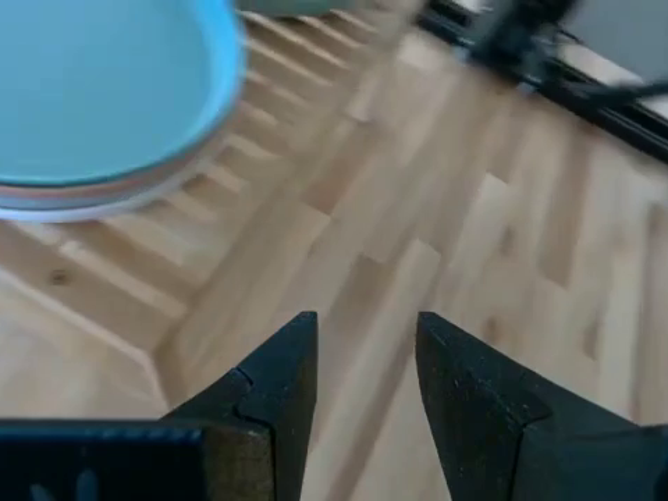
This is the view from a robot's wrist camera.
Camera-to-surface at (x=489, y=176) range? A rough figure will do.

about 556 mm

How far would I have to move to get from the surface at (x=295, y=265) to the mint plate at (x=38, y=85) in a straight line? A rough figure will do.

about 252 mm

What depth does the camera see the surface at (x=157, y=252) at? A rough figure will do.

about 224 mm

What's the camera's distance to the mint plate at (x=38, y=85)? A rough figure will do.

about 231 mm

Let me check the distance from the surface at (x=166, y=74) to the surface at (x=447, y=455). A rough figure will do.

about 255 mm

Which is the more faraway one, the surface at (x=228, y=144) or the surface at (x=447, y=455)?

the surface at (x=228, y=144)

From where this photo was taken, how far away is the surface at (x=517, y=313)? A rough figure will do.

about 467 mm

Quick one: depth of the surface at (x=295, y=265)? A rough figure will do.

about 431 mm

